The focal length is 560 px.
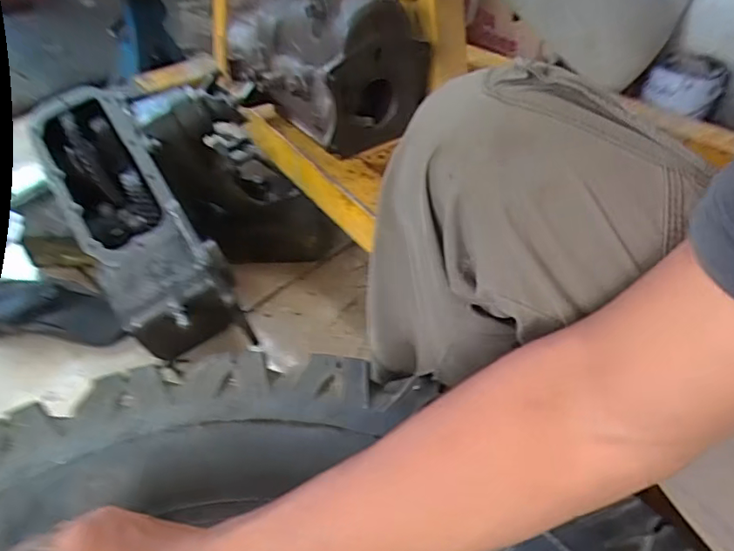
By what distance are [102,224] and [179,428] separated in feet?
1.194

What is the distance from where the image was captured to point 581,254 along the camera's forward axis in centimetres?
28.4

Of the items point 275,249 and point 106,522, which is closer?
point 106,522

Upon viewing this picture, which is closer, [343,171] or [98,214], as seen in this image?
[98,214]

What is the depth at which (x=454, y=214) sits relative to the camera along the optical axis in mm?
309

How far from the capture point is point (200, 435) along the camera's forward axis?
45.0 centimetres

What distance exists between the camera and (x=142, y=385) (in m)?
0.499

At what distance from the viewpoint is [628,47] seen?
109.2 centimetres

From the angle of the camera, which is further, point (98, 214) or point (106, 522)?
point (98, 214)

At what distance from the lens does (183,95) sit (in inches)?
29.52

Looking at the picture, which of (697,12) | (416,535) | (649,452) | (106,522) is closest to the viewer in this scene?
(649,452)

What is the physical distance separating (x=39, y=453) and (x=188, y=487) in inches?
4.65

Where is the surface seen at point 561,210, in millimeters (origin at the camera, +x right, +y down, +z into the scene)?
(96, -32, 276)

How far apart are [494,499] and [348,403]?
0.752 ft

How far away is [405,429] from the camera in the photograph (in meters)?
0.302

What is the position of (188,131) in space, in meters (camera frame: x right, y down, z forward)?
(-0.242, -0.196, 0.758)

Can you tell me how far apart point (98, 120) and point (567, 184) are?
0.646 m

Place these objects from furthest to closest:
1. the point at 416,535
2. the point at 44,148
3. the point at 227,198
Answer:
the point at 227,198 → the point at 44,148 → the point at 416,535

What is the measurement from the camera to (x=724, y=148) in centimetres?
84.8

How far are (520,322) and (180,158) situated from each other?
1.979 ft

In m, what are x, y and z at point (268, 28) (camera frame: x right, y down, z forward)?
(-0.140, -0.353, 0.795)

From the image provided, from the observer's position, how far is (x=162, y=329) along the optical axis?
0.672 meters

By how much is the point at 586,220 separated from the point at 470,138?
0.233 feet
